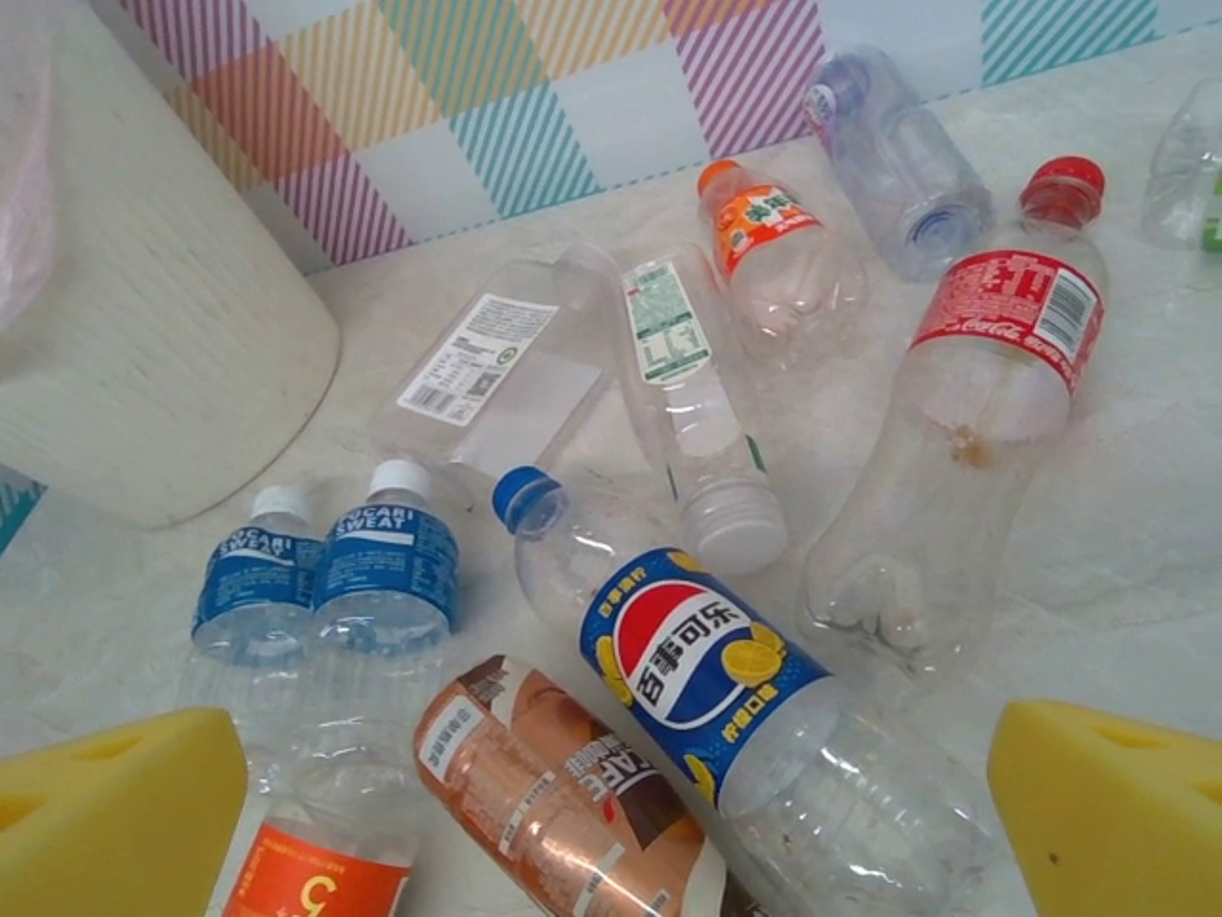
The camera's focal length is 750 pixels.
In standard pixel coordinates, does the brown-label bottle at x=554, y=784 have a smaller x-coordinate than the red-label bottle at x=993, y=325? Format: JSON
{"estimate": "yes"}
Suppose a bug flipped the camera feed horizontally. Would the brown-label bottle at x=554, y=784 then show up to the left or right of the red-label bottle at x=993, y=325? Format: JSON
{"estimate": "right"}
If fog creeps into the image from the top edge, which of the blue Pepsi-label bottle at x=697, y=660 or the red-label bottle at x=993, y=325 is swallowed first? Format: JSON
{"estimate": "the red-label bottle"}
